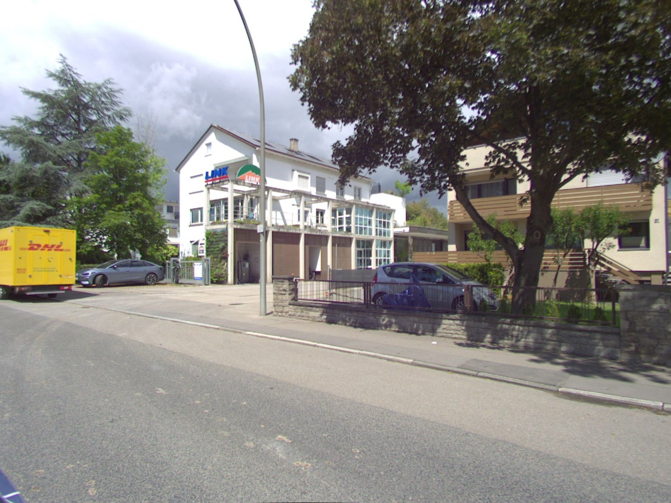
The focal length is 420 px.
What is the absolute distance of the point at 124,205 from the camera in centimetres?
2632

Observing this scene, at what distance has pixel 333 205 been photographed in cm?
3776

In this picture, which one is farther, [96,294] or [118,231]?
[118,231]

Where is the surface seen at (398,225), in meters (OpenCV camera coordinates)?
(6.67, -2.69, 45.06)

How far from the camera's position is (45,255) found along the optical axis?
15669 mm

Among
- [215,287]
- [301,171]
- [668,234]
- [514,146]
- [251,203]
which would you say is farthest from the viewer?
[301,171]

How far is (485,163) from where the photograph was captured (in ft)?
29.9

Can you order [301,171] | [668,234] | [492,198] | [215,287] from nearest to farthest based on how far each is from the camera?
[668,234] < [492,198] < [215,287] < [301,171]

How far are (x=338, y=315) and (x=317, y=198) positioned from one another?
23.1 m

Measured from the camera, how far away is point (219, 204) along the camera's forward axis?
32.5 metres

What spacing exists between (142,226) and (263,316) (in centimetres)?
1963

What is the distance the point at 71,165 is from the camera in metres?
27.5

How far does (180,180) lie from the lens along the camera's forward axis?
36866 millimetres

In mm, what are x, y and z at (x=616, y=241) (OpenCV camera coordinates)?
(12029, -412, 18762)

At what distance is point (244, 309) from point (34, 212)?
62.7ft

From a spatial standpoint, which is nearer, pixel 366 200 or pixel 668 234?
pixel 668 234

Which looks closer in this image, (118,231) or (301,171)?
(118,231)

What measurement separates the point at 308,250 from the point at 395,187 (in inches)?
640

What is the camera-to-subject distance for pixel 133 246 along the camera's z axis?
83.8 feet

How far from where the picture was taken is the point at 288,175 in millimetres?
33897

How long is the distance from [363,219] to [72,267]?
25545 mm

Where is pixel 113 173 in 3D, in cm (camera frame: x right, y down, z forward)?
(-1424, -484, 2593)

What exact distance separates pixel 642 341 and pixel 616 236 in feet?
41.2
